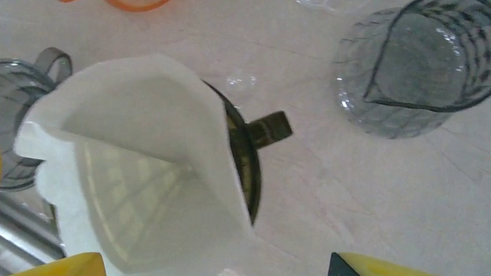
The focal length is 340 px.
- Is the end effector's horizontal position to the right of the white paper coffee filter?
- Yes
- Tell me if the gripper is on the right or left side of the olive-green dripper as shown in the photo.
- Left
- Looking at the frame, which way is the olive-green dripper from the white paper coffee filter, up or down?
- Up
